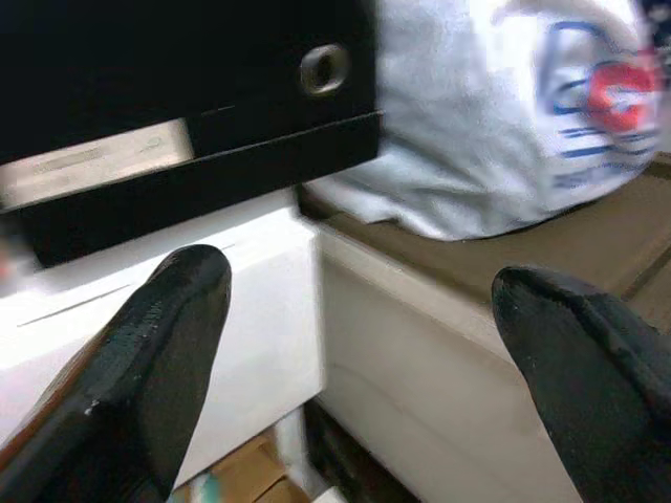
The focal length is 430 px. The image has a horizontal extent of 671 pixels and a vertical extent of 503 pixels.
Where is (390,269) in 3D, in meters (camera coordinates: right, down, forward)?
(0.036, 0.012, 0.288)

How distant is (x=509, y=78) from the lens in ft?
0.956

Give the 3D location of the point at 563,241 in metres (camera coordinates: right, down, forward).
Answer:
(0.183, -0.008, 0.340)

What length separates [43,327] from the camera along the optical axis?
22.0 cm

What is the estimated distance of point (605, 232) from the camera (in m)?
0.351

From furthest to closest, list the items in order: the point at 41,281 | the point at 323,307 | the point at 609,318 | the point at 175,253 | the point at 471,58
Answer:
the point at 323,307 > the point at 471,58 > the point at 41,281 > the point at 175,253 > the point at 609,318

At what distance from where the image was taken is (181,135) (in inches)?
8.53

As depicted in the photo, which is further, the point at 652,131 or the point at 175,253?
the point at 652,131

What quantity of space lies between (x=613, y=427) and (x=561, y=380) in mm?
12

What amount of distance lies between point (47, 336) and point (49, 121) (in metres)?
0.111

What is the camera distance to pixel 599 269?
30.1 centimetres

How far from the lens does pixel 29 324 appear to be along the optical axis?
21.9 cm

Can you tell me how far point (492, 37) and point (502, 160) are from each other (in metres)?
0.085

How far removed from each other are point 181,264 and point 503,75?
28.2 centimetres

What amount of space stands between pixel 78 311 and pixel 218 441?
0.499 feet

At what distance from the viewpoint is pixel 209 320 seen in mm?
84

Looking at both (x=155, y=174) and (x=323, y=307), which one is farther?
(x=323, y=307)

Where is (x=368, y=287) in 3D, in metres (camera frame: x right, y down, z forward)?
(0.022, 0.026, 0.307)

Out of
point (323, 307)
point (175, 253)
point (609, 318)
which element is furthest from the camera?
point (323, 307)

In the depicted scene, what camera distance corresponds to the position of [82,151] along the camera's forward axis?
19.3cm

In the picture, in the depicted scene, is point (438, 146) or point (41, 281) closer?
point (41, 281)

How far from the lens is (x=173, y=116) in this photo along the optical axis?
209mm

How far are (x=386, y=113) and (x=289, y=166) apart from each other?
99 mm
